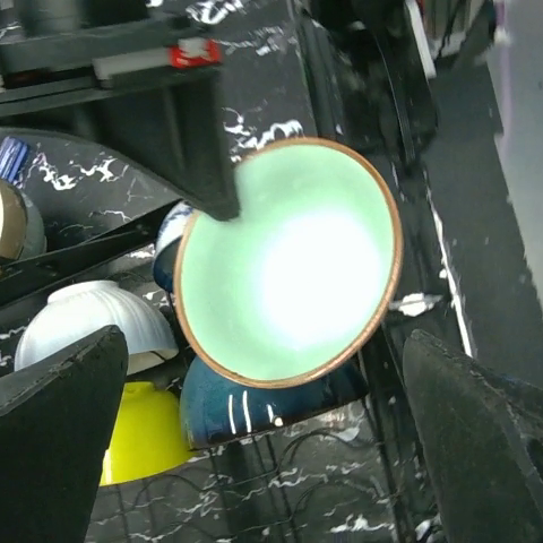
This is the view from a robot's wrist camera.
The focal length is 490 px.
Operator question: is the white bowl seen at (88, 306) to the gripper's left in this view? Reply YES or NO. YES
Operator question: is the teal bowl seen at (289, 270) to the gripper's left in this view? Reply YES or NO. NO
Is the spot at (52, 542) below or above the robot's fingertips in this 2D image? below
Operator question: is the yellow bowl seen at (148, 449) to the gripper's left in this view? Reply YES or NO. YES
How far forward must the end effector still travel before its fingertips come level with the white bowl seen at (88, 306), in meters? 0.118 meters
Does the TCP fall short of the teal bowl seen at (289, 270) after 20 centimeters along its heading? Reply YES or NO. NO
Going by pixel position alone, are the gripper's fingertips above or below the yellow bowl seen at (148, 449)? above
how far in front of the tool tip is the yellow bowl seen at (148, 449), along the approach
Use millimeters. 34 millimeters
